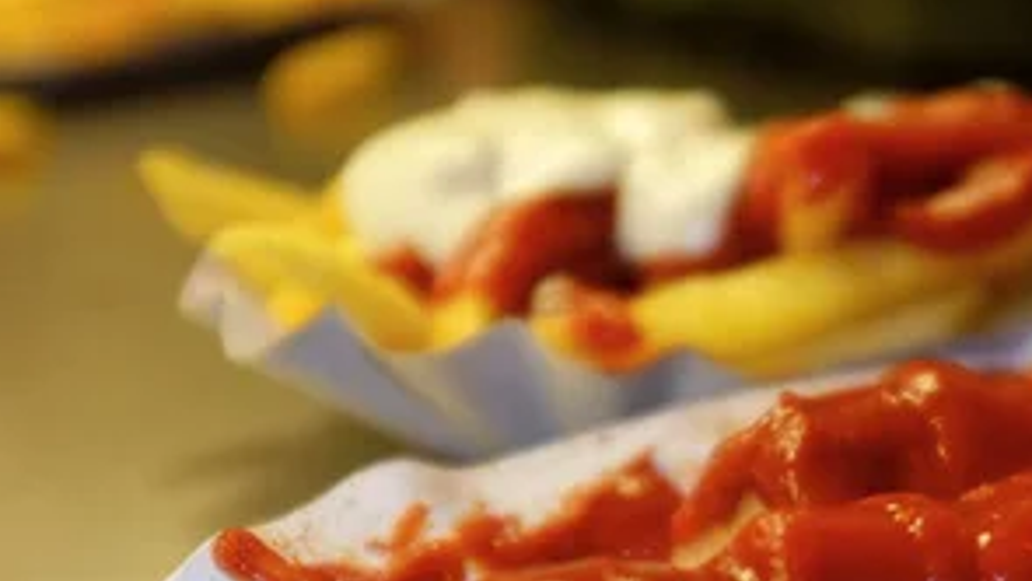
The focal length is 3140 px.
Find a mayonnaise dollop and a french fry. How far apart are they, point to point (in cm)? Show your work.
Mayonnaise dollop: pixel (543, 159), depth: about 40.6 cm
French fry: pixel (788, 299), depth: about 38.9 cm
Difference across the image: about 3.7 cm
Depth difference = 40.6 - 38.9 = 1.7 cm
Distance = sqrt(difference across the image^2 + depth difference^2) = sqrt(3.7^2 + 1.7^2) = 4.1 cm
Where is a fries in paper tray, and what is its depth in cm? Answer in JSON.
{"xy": [697, 243], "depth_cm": 39.9}
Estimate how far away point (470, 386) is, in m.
0.386
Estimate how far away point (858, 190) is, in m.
0.397
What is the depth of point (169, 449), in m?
0.417
